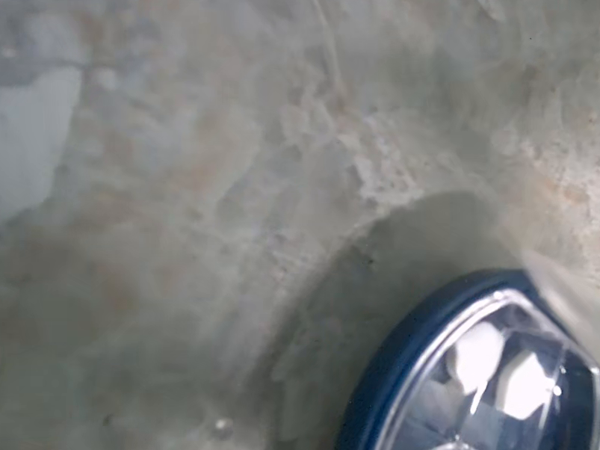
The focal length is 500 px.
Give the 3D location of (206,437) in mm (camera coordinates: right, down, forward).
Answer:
(-14, 32, 81)

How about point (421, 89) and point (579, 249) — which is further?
point (579, 249)

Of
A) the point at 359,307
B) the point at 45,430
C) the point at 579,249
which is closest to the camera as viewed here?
the point at 45,430

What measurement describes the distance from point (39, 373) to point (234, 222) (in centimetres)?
3.2

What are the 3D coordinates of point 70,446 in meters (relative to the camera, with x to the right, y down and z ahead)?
(-0.031, 0.029, 0.073)

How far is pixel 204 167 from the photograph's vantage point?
0.261 feet

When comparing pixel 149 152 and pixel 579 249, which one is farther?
pixel 579 249

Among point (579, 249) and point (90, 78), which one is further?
point (579, 249)

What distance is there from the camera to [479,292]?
0.093 m

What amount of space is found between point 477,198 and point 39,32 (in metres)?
0.078

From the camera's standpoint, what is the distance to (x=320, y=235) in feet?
0.289

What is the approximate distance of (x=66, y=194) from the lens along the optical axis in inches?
2.85

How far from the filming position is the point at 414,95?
0.312 feet

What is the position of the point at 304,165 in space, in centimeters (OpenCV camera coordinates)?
(0.2, -0.9, 8.6)

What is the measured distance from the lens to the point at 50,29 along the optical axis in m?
0.071

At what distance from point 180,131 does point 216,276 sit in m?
0.020

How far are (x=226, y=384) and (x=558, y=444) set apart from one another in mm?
82

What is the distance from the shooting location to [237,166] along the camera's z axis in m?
0.082

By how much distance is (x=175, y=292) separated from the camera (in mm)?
78

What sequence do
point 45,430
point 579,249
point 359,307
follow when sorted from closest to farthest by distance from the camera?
point 45,430, point 359,307, point 579,249

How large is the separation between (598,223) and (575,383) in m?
0.044

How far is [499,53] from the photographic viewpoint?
104 mm
